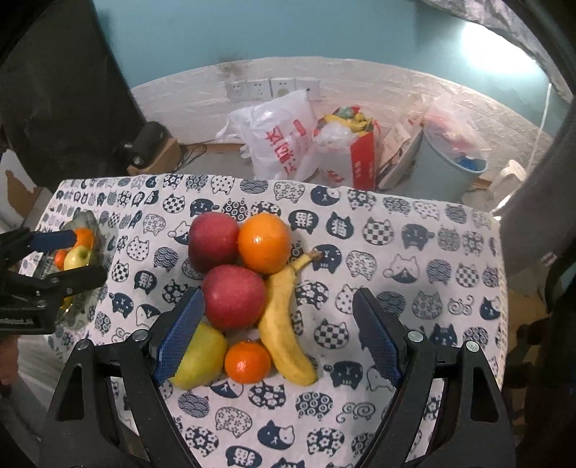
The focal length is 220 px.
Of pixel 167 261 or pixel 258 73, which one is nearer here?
pixel 167 261

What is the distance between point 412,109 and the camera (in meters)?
0.532

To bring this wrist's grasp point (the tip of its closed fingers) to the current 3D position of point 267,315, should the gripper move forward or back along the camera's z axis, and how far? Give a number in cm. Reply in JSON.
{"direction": "forward", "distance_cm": 9.1}

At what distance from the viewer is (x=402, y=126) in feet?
1.877

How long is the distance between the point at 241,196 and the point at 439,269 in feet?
0.966

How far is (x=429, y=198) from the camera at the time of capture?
60.2 cm

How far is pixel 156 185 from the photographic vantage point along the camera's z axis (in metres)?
0.346

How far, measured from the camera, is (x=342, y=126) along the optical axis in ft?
1.776

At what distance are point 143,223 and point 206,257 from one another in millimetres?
160

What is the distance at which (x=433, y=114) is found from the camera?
456mm

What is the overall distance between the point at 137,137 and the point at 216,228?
0.916m

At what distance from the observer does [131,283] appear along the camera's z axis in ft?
0.870

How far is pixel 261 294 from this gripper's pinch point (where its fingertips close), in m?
0.091

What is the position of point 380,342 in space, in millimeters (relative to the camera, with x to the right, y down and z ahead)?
(41, 45, 76)

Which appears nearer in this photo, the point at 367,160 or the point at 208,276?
the point at 208,276

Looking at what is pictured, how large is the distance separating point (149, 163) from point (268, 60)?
65.2 cm

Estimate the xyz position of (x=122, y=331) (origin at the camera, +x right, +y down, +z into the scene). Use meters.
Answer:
(-0.219, 0.138, 0.234)

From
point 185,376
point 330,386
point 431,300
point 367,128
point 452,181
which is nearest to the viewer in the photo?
point 185,376

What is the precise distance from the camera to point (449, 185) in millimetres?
507

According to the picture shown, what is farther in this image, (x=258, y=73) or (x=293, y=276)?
(x=258, y=73)

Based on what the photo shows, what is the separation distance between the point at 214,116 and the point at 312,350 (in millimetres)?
904

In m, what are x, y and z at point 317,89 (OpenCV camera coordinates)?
(0.130, -0.478, 0.620)

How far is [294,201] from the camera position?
0.301m

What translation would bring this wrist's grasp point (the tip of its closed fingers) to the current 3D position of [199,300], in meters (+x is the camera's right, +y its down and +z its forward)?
(-0.041, -0.002, -0.025)

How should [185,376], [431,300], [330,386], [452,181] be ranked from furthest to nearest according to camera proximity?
[452,181], [431,300], [330,386], [185,376]

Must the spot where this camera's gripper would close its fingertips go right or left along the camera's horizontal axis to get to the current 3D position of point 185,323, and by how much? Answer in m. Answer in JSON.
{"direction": "left", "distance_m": 0.042}

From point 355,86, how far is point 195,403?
33.28 inches
